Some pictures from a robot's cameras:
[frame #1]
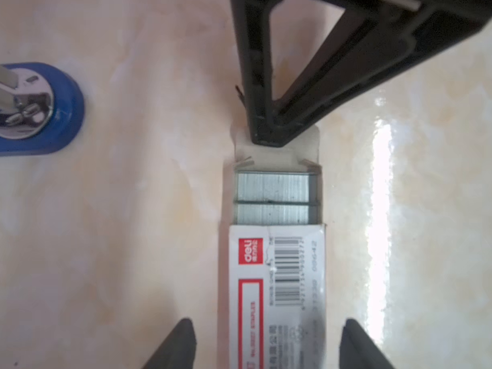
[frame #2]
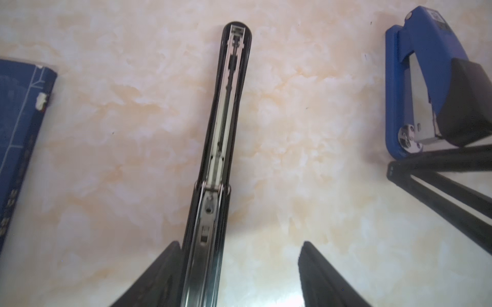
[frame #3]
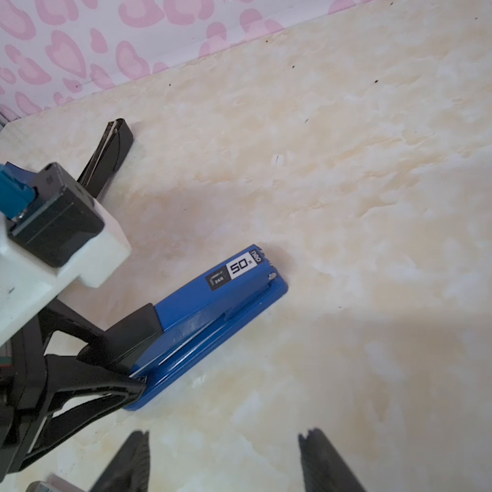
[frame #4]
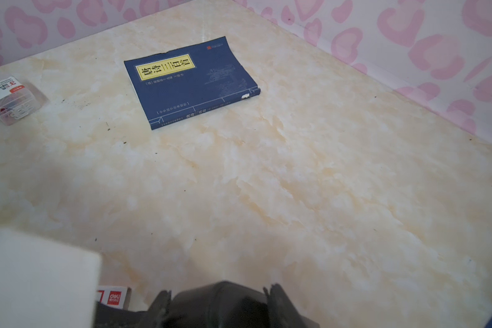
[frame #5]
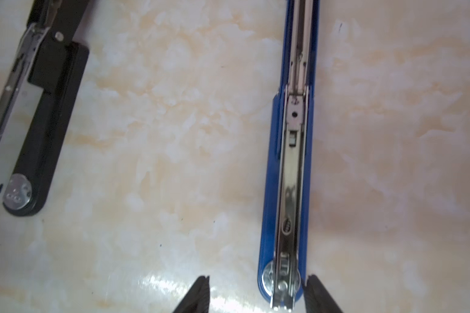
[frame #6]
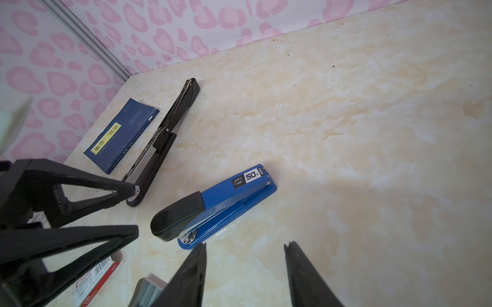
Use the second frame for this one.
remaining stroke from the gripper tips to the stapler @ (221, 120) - 8 centimetres
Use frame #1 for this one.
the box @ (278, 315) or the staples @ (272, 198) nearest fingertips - the box
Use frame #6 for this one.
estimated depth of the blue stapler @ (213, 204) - 19 centimetres
